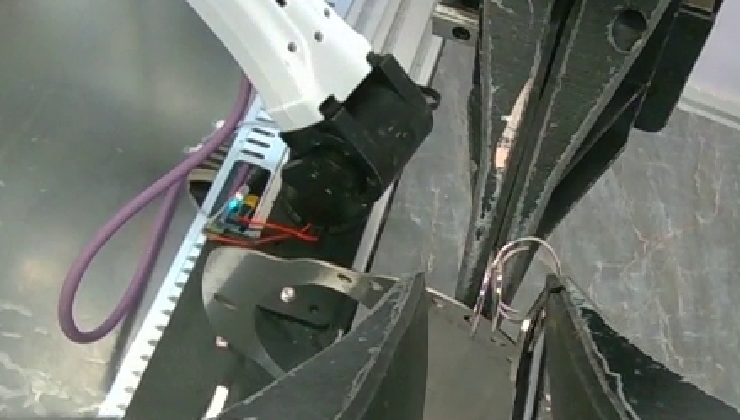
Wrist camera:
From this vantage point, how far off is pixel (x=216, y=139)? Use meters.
0.580 meters
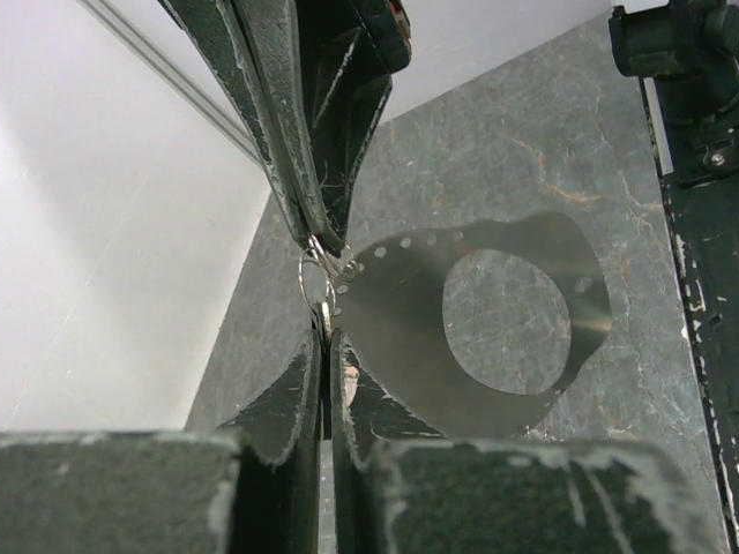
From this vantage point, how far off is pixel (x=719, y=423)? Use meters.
0.380 meters
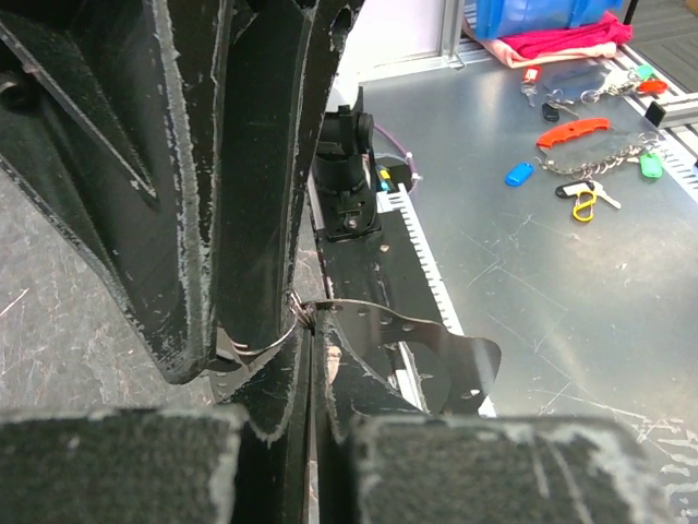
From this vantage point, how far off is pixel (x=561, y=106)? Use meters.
0.737 meters
